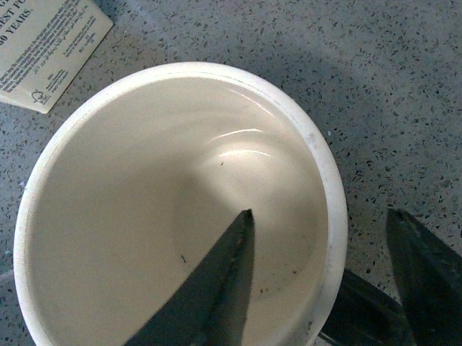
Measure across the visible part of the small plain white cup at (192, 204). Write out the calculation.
True size ≈ 9.8 cm
Endpoints: (21, 204), (345, 204)
Size in the image = 345 − 21 = 324 px
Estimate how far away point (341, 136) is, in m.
0.185
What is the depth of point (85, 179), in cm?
12.0
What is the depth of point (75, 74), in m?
0.208
